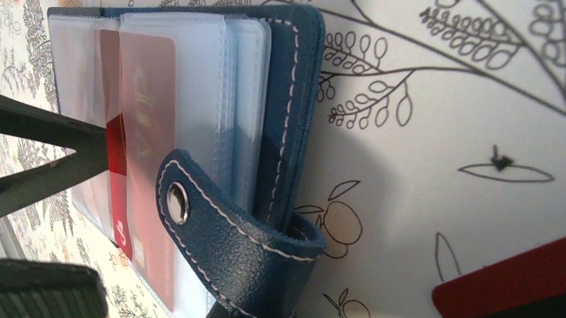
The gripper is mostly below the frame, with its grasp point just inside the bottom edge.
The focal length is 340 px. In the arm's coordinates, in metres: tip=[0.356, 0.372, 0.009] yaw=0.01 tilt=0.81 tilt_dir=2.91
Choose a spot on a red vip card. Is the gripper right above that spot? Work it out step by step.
Red vip card: pixel (147, 51)
Where the gripper would land: (260, 308)
Error right in the image ~ -0.029 m
Error up in the image ~ 0.071 m
Image right, in the arm's axes = (cos(yaw), sin(yaw)) = (cos(0.01), sin(0.01)) = (1.000, 0.010)
Image up, in the arm's axes = (-sin(yaw), cos(yaw)) = (-0.010, 1.000)
Move = error right * image right + error up * image up = -0.029 * (1.000, 0.010) + 0.071 * (-0.010, 1.000) = (-0.030, 0.071) m
Target = tip + move = (0.356, 0.372) + (-0.030, 0.071) = (0.326, 0.443) m
Distance to move = sqrt((-0.030)**2 + 0.071**2) = 0.077 m
Lined up (within 0.02 m)? 0.077 >= 0.02, so no
